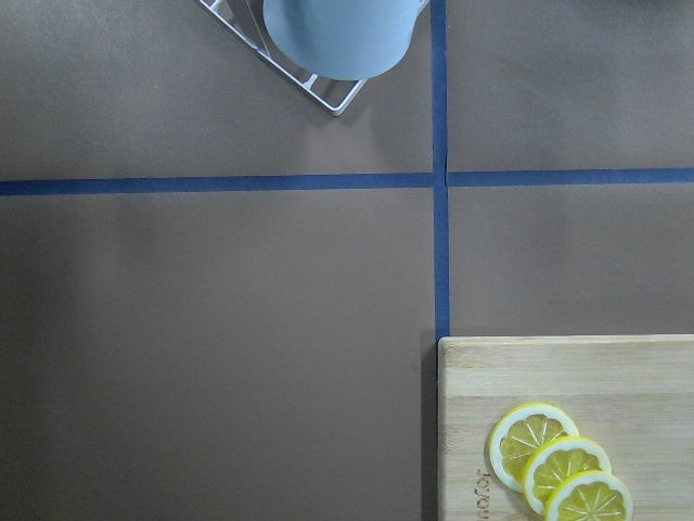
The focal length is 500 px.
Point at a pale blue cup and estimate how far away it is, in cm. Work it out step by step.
Position in the image: (336, 38)
Opposite edges: (272, 40), (410, 40)
Size in pixels = 410 − 272 = 138 px
True size ≈ 6.7 cm
Depth = focal length × true size / size in pixels = 500 × 6.7 / 138 = 24.3 cm
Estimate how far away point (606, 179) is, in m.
0.339
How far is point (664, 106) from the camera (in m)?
0.338
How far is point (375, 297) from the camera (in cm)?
34.1
